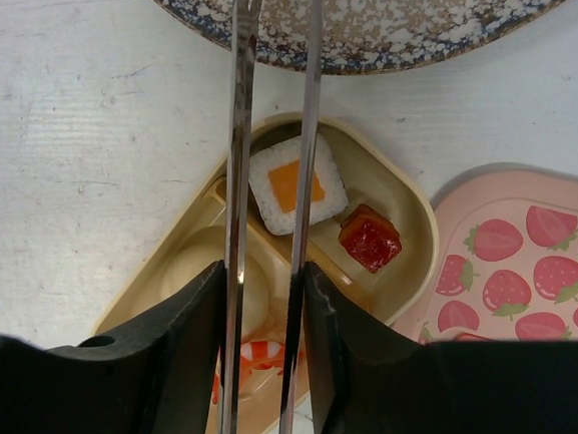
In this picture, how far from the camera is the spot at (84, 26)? 8.1in
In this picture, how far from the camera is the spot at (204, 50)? 7.9in
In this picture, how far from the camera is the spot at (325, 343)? 2.9in
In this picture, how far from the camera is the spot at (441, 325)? 7.9in
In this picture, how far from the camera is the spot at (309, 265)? 5.4in
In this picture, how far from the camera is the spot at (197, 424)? 3.5in
